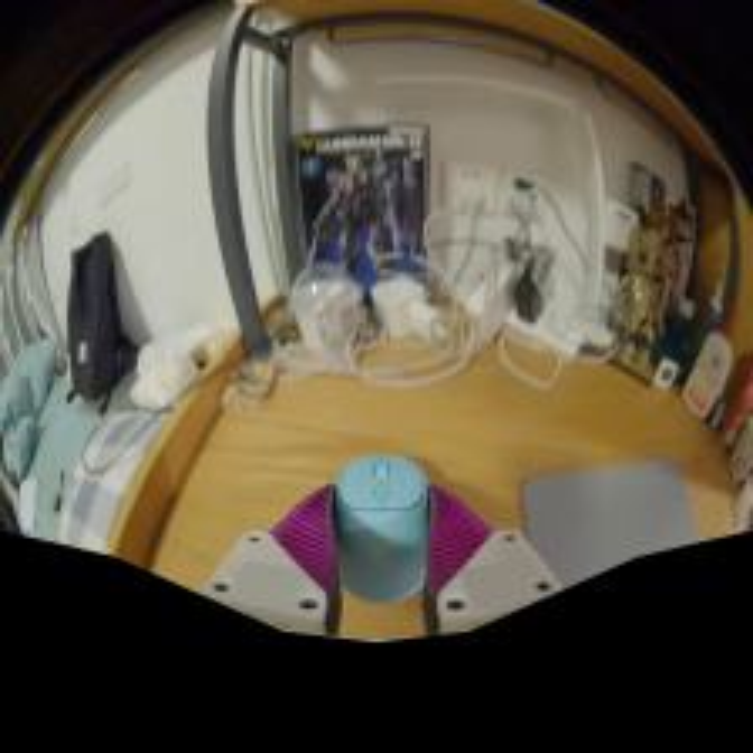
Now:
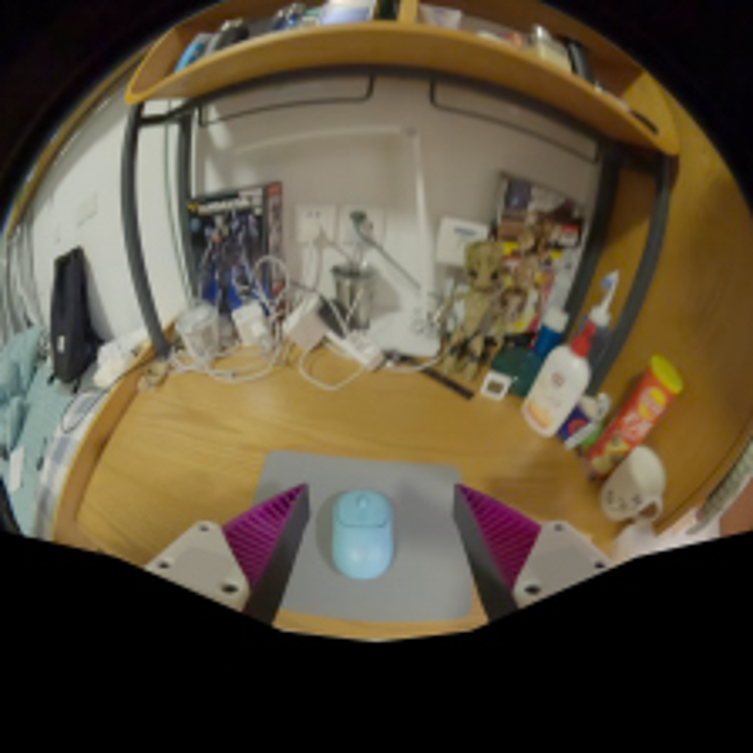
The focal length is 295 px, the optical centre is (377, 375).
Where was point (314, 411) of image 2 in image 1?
[545, 417]
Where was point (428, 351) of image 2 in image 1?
[606, 339]
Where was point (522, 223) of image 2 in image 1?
[662, 214]
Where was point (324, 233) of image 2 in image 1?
[484, 199]
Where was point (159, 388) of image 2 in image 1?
[267, 402]
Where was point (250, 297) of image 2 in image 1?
[396, 270]
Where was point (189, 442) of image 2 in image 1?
hidden
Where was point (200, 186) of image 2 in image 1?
[301, 130]
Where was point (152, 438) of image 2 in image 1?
[284, 493]
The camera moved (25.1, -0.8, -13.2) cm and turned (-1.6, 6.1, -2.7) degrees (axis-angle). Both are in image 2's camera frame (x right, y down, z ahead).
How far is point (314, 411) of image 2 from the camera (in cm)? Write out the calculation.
Same point in image 1: (545, 417)
Lens distortion: too large to triangulate
Estimated depth ≈ 44.2 cm
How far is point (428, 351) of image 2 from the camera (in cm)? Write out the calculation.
Same point in image 1: (606, 339)
Lens distortion: too large to triangulate
Estimated depth ≈ 55.2 cm
